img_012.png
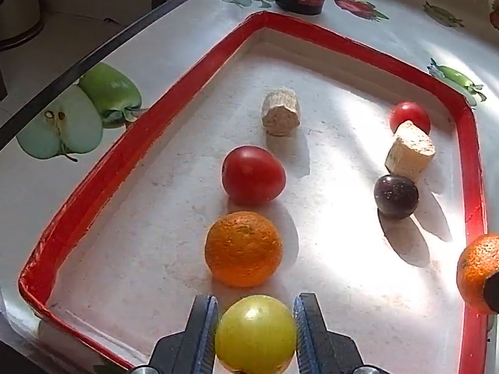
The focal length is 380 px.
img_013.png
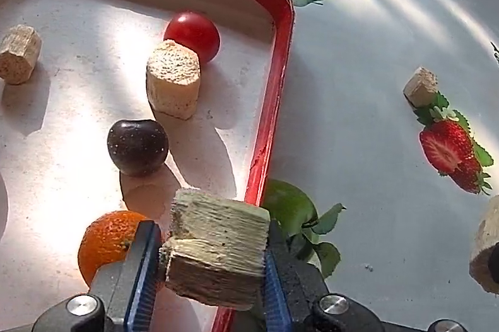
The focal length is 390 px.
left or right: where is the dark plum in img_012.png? right
